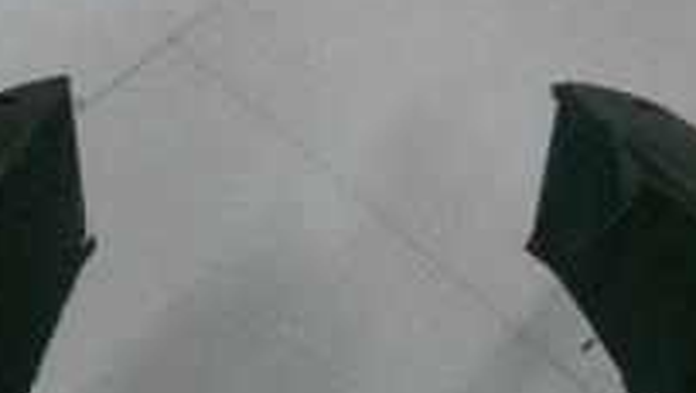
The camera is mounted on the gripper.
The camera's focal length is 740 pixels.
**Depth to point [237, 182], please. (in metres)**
0.143 metres.

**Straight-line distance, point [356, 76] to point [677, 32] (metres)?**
0.066 metres.

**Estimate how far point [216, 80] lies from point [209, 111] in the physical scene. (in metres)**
0.007 metres.

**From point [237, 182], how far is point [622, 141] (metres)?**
0.074 metres.

